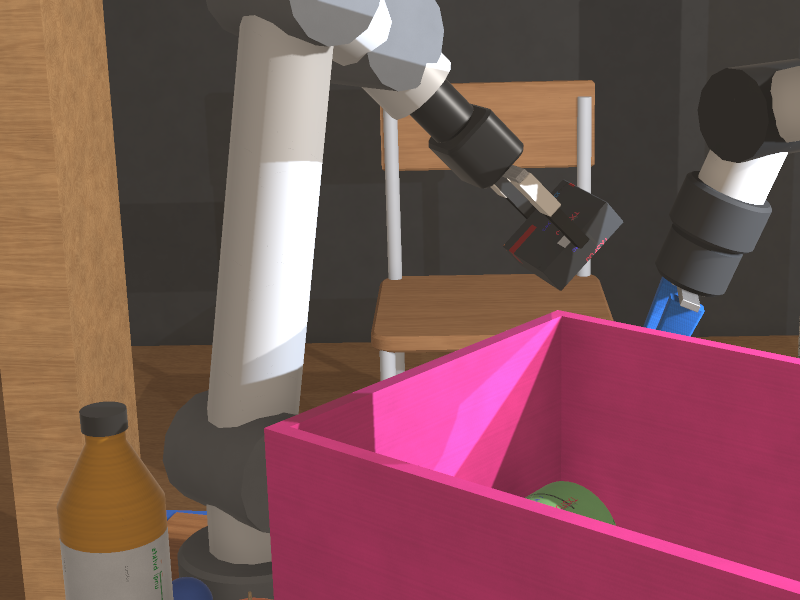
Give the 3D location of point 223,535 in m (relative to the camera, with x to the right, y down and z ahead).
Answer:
(-0.133, 0.178, 1.113)

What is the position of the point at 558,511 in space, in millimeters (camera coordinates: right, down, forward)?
(80, 107, 745)

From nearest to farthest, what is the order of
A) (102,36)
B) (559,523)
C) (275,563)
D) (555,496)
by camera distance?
(559,523) → (275,563) → (555,496) → (102,36)

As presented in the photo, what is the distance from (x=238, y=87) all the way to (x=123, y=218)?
3029 millimetres

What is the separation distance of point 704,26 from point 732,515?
2994 millimetres

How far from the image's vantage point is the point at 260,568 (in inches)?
43.52

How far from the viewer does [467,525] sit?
30.66 inches

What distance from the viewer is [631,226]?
3981 mm

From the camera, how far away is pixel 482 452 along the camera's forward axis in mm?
1024

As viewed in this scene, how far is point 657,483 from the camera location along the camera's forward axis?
1.05 m

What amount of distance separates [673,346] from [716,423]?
6.0cm

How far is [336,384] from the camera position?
376.7 cm

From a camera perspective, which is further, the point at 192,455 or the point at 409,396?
the point at 192,455

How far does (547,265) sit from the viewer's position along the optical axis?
1.30m

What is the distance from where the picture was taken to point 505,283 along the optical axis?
2.93 m

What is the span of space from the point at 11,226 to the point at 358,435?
1.53 metres

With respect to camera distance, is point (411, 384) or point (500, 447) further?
point (500, 447)

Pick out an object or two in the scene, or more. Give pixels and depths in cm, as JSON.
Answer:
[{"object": "bottle", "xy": [113, 517], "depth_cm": 92.9}]
